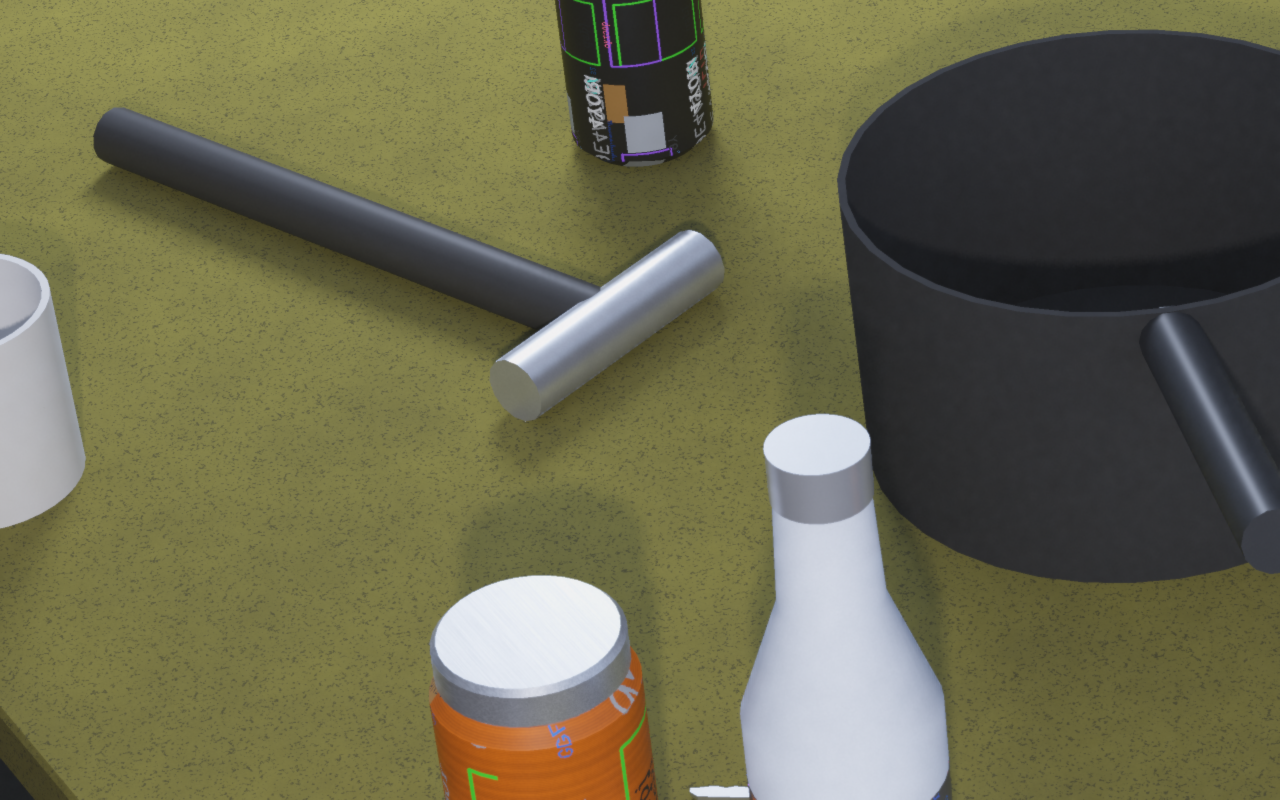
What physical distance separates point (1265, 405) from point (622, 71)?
38.4cm

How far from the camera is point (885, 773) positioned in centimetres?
122.9

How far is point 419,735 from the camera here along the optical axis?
1.484 m

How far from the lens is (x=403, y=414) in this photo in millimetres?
1654

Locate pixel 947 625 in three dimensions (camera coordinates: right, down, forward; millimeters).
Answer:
(109, 80, 1506)

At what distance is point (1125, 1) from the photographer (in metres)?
1.868

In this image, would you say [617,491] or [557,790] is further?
[617,491]

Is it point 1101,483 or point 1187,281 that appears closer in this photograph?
point 1101,483

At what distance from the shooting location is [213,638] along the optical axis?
1544mm

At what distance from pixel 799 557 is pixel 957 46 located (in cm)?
68.2

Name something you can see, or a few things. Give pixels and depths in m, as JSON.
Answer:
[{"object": "bottle", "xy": [836, 640], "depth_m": 1.216}, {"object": "pot", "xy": [1076, 226], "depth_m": 1.656}]

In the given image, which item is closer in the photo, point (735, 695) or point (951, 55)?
point (735, 695)

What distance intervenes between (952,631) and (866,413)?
108mm

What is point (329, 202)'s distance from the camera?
5.727ft

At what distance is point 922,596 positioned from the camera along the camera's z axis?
4.991ft

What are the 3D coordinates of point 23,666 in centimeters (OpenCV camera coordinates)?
(-22.3, 9.6, 154.2)

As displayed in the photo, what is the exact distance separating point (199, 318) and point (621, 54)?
0.205 meters

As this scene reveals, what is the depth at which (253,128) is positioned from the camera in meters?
1.854
